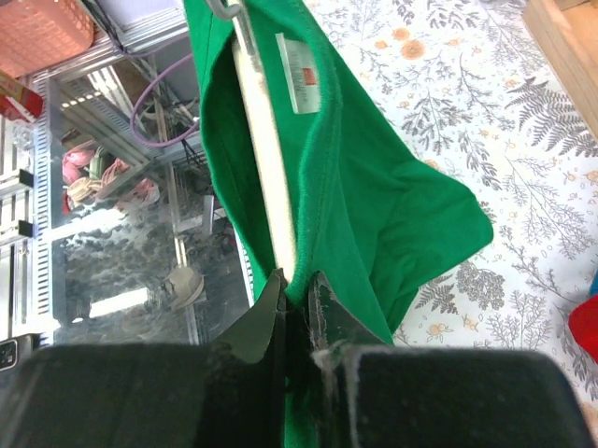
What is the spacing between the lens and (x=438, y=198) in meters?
0.51

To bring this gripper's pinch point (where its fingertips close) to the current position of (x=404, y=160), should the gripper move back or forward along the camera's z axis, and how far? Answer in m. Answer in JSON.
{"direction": "forward", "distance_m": 0.364}

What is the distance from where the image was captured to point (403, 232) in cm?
51.6

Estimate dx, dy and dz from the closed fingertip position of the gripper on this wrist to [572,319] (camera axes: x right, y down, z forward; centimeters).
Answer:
(28.8, 7.9, 23.5)

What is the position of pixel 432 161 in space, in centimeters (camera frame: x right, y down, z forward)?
(19.6, -10.0, 55.2)

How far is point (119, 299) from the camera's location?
0.59 metres

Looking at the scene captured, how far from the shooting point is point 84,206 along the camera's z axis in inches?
26.19

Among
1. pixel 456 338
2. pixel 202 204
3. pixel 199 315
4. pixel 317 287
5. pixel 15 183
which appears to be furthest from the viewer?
pixel 15 183

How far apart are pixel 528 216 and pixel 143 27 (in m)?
0.81

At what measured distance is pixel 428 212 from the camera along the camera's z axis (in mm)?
516

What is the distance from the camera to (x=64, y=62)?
0.79 m

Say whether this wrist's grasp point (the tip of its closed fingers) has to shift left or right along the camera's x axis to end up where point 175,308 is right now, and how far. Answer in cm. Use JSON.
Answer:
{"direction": "left", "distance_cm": 19.7}

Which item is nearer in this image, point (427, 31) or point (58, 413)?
point (58, 413)

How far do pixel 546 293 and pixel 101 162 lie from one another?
763mm

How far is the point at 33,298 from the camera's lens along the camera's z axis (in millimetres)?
626

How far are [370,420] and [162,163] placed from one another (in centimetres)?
69.6

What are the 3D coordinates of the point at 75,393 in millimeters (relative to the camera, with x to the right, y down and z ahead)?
(-20, 15, 32)

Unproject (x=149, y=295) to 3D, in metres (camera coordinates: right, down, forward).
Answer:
(-0.245, 0.108, 0.585)

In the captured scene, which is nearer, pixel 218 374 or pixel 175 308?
pixel 218 374

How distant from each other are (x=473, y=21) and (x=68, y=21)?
2.489ft

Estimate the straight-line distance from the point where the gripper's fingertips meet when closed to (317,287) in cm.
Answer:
3.1

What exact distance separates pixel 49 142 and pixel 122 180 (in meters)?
0.20

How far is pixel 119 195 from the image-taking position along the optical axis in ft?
2.16

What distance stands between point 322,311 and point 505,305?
1.527ft

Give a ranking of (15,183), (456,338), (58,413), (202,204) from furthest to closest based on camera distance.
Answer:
1. (15,183)
2. (202,204)
3. (456,338)
4. (58,413)

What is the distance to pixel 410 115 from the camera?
582 mm

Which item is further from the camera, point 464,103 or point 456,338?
point 464,103
